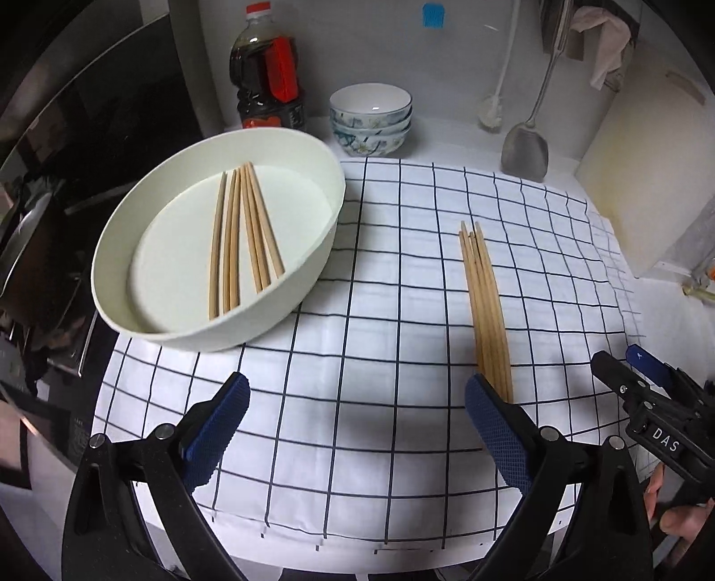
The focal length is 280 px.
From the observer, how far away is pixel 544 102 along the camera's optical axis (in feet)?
1.007

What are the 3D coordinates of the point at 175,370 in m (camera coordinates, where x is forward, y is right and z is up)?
(0.217, -0.176, -0.069)

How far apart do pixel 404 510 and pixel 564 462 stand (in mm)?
169

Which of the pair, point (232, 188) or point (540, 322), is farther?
point (232, 188)

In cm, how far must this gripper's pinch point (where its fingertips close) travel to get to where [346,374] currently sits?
9.8

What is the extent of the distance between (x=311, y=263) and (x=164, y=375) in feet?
0.606

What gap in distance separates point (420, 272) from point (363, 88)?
0.298 m

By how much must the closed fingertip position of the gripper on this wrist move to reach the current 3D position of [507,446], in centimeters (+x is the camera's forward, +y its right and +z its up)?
(-6.2, 4.8, -1.2)

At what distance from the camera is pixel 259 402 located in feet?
0.688

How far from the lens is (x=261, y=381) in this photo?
0.219 metres

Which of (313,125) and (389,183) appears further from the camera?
(313,125)

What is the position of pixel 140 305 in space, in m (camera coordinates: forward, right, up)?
(0.226, -0.231, -0.007)

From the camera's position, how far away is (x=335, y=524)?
158mm

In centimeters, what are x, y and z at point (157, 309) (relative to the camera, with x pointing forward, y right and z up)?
(22.5, -20.5, -1.0)

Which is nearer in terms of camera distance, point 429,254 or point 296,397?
point 296,397

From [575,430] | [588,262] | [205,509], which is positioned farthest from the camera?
[588,262]

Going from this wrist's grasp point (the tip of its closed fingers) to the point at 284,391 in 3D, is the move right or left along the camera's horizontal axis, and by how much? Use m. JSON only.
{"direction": "left", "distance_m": 0.061}

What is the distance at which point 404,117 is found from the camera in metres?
0.305

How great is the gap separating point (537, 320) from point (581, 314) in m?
0.081

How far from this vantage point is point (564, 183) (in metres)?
0.396

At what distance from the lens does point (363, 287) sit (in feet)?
0.875

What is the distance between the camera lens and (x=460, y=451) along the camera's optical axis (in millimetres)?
192

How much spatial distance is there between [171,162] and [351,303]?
12.10 inches

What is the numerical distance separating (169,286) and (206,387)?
0.114 meters

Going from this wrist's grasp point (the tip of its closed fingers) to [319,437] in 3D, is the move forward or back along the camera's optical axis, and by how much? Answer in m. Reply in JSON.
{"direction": "forward", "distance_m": 0.067}

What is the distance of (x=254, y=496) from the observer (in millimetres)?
166

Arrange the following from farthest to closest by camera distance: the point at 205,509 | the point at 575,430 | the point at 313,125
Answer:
1. the point at 313,125
2. the point at 575,430
3. the point at 205,509
